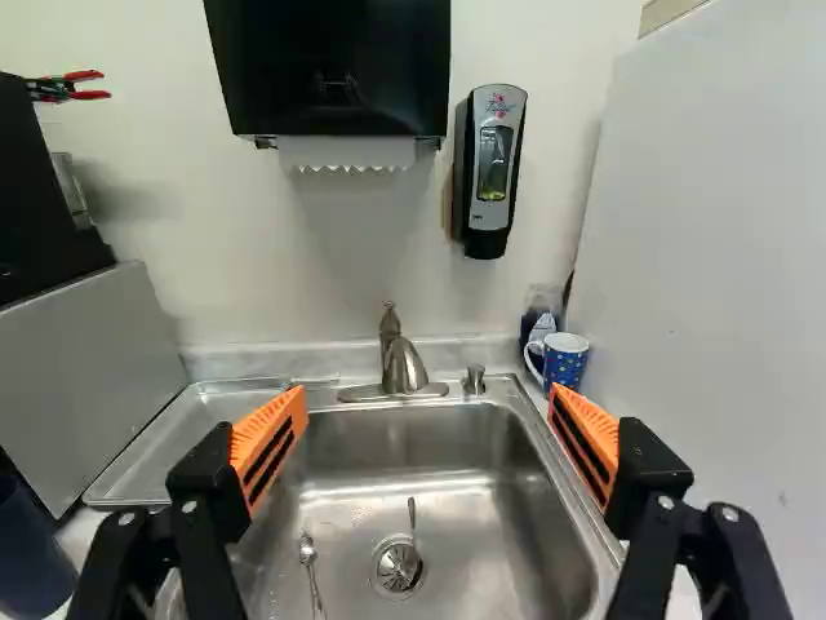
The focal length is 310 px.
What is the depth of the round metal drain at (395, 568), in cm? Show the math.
True size ≈ 9.9 cm
Endpoints: (371, 581), (419, 556)
Size in pixels = √((419 - 371)² + (581 - 556)²) = 54 px
Distance from the camera = focal length × true size / size in pixels = 310 × 9.9 / 54 = 56.8 cm
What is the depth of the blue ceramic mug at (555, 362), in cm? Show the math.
True size ≈ 13.2 cm
Endpoints: (527, 369), (587, 356)
Size in pixels = √((587 - 527)² + (369 - 356)²) = 61 px
Distance from the camera = focal length × true size / size in pixels = 310 × 13.2 / 61 = 67.1 cm
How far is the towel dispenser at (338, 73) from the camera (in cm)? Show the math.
True size ≈ 28.9 cm
Endpoints: (218, 73), (448, 73)
Size in pixels = 448 - 218 = 230 px
Distance from the camera = focal length × true size / size in pixels = 310 × 28.9 / 230 = 39.0 cm
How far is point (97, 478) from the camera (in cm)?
48.4
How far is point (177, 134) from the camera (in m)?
0.57
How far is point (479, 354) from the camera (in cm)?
80.7
